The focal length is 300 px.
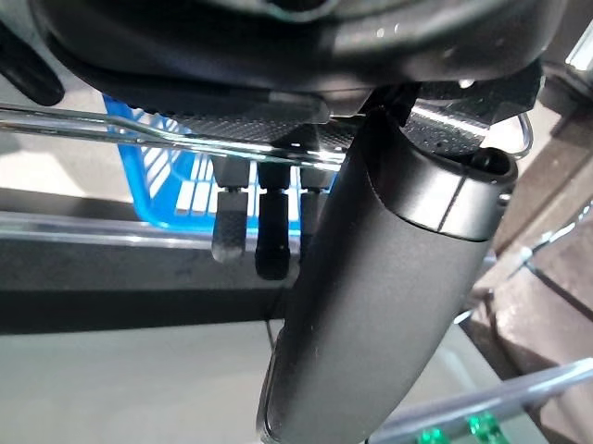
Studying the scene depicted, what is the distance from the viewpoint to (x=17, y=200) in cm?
61.4

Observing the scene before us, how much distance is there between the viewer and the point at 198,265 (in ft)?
2.332

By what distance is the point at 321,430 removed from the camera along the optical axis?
0.316 feet

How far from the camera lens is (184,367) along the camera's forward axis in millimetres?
758

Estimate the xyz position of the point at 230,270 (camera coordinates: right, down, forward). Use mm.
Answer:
(-180, 134, 750)

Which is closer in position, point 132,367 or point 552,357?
point 132,367

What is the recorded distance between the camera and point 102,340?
0.729 meters

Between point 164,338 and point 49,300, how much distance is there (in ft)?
0.885

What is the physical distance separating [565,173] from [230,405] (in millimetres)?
1223

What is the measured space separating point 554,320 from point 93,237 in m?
1.503

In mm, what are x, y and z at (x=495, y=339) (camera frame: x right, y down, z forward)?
(815, 515, 1257)

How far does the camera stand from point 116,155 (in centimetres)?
65.0

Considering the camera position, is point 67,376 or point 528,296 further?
point 528,296

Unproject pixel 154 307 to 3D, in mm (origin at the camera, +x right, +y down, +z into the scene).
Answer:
(-371, 227, 756)

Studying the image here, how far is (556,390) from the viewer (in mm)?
753

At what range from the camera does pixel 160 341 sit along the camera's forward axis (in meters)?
0.781

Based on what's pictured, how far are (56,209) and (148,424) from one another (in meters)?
0.502

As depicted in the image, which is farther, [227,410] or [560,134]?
[560,134]

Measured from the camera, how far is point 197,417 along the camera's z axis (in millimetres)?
690

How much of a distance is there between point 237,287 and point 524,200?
3.412 ft

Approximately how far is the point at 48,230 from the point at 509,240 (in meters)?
1.357
